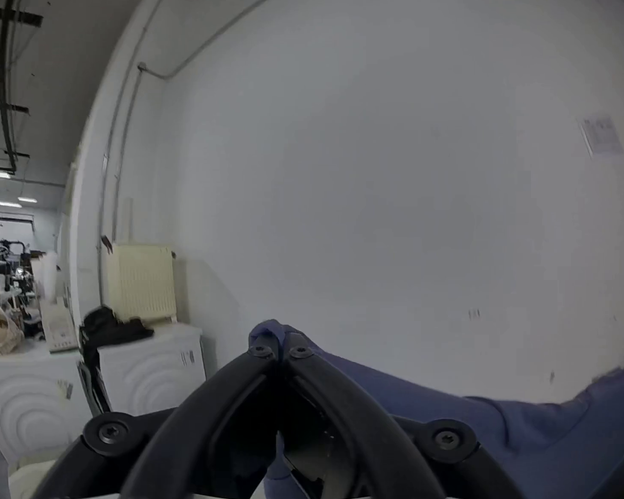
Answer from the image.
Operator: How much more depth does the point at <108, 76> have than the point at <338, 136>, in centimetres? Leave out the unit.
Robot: 37.4
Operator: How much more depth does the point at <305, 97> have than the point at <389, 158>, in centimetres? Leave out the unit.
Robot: 16.3
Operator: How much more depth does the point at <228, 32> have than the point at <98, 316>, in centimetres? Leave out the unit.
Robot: 42.7
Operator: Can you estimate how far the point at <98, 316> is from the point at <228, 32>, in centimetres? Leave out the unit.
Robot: 216.6
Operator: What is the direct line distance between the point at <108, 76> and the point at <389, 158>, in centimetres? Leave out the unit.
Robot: 248.5
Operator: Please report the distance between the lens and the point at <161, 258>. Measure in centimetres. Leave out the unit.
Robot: 123.1
